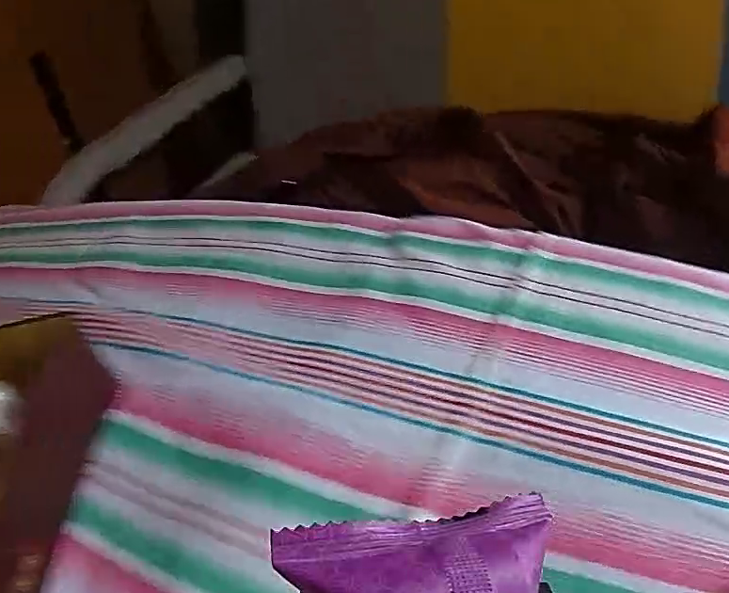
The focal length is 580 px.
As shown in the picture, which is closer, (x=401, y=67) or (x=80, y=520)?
(x=80, y=520)

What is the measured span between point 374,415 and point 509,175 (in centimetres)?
37.5

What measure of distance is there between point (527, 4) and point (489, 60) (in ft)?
0.344

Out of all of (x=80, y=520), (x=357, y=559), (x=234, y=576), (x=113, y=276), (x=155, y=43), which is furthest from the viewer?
(x=155, y=43)

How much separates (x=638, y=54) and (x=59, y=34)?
1.151 meters

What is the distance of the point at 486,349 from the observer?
0.907ft

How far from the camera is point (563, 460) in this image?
22.0 centimetres

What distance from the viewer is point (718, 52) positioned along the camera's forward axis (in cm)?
61.2

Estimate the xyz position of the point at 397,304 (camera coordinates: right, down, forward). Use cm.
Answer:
(1.8, 0.4, 31.3)

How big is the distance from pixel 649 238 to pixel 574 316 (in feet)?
0.893

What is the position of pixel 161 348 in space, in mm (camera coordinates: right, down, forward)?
(-119, 26, 325)

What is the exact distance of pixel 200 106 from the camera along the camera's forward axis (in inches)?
35.99

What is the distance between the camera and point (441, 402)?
0.838 ft

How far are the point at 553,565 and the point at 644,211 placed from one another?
1.424 ft

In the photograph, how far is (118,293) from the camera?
0.389m

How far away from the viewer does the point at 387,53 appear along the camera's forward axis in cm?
85.5

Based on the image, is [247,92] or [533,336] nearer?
[533,336]

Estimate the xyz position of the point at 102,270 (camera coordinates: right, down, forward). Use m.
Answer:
(-0.205, -0.030, 0.423)

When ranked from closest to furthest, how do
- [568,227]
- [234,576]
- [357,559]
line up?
[357,559] < [234,576] < [568,227]

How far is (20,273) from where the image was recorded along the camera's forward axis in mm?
480

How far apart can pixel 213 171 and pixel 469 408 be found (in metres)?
0.947

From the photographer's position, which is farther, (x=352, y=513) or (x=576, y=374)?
(x=576, y=374)

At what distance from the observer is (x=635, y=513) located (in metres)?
0.196
